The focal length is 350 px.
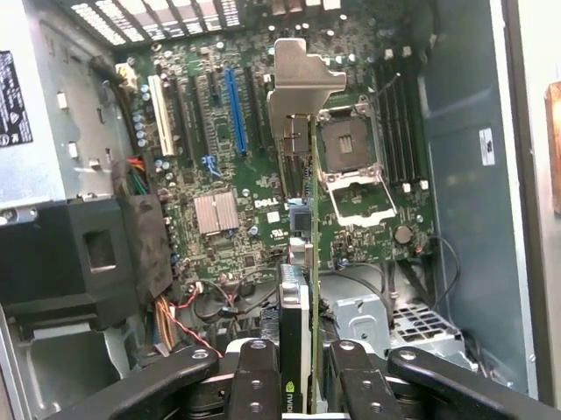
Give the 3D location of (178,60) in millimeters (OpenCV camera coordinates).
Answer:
(-112, -170, 381)

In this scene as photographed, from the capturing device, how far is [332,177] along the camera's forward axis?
0.39m

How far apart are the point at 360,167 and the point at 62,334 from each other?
327 mm

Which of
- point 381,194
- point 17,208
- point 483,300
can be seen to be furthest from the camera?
point 381,194

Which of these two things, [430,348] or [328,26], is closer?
[430,348]

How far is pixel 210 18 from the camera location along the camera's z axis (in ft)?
1.14

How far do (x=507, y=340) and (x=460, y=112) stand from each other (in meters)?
0.21

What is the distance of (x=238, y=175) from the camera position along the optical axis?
0.39m

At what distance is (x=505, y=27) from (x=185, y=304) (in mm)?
390

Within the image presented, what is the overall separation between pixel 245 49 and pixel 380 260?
28.6 cm

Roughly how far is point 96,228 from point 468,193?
1.072 ft

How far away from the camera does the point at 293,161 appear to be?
0.39 m

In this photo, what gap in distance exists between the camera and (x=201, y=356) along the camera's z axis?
0.10m

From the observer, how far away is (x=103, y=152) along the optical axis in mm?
320

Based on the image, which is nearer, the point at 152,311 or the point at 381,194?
the point at 152,311

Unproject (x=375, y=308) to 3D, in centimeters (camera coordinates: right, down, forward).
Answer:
(9.2, 9.0, 32.9)

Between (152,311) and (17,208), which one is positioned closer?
(17,208)

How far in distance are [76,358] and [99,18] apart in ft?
1.05

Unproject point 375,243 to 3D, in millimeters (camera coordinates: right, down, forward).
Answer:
(113, 35, 406)

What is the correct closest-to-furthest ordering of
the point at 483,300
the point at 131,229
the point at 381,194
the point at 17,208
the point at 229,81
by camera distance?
1. the point at 17,208
2. the point at 131,229
3. the point at 483,300
4. the point at 229,81
5. the point at 381,194

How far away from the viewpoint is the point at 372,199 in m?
0.40

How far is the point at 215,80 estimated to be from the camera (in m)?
0.38

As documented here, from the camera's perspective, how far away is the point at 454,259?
374 mm
